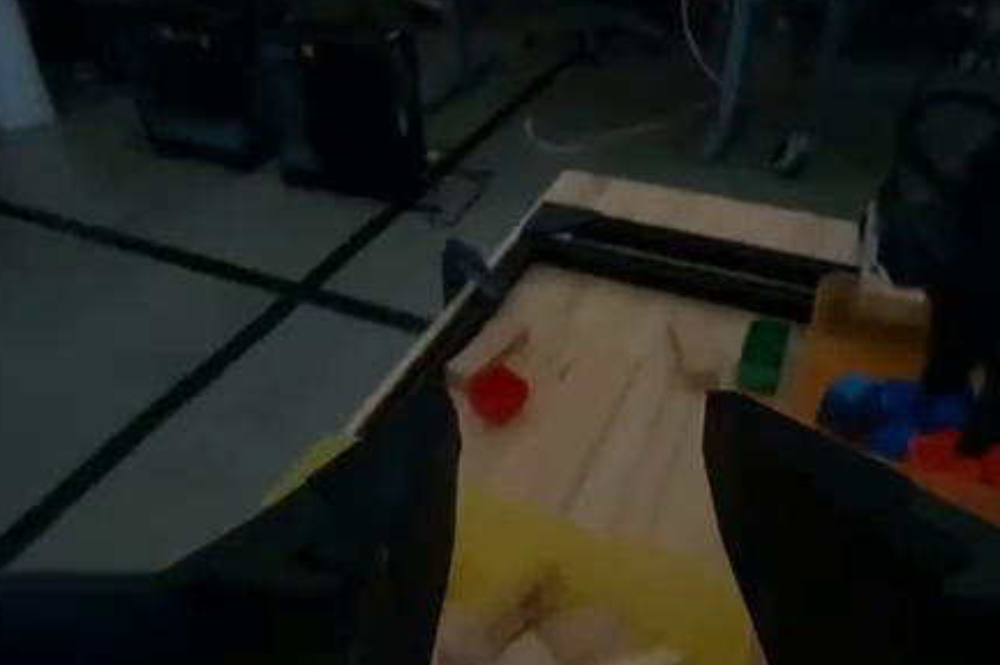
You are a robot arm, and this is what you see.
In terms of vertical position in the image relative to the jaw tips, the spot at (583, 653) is further down.
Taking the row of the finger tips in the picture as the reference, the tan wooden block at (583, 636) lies below it.
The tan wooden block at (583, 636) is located 32 cm from the end effector's fingertips.
